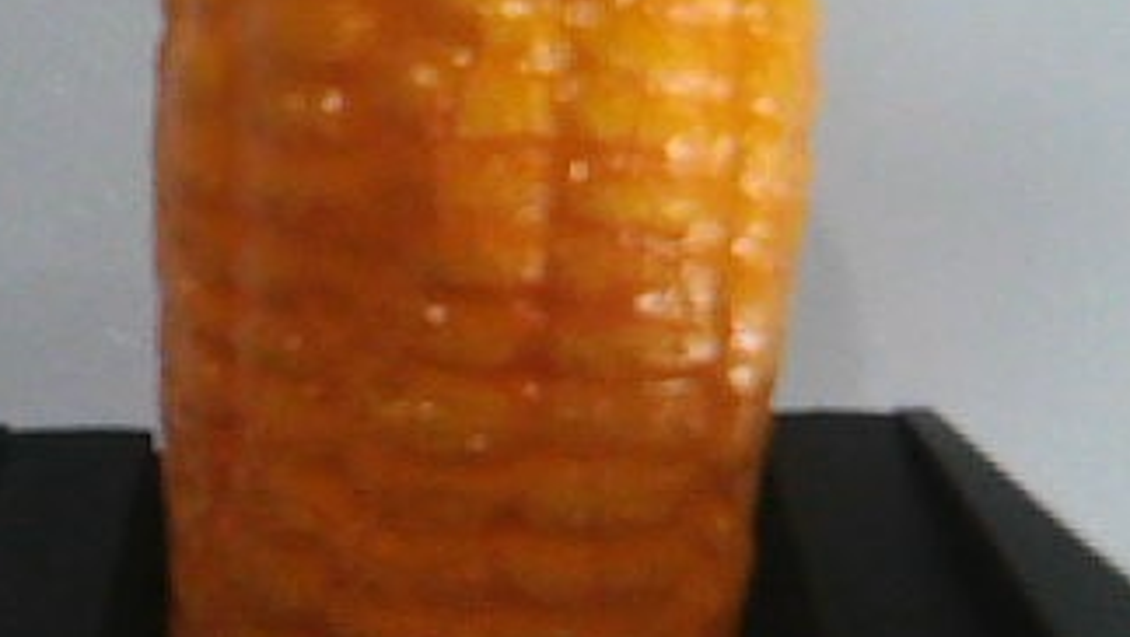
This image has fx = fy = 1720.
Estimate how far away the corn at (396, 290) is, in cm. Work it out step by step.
True size ≈ 3.7 cm
Opposite edges: (162, 290), (792, 290)
Size in the image = 792 - 162 = 630 px
Depth = focal length · true size / size in the image = 1720 · 3.7 / 630 = 10.1 cm
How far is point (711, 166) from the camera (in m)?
0.095
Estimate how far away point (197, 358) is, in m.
0.100
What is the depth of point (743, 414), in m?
0.099
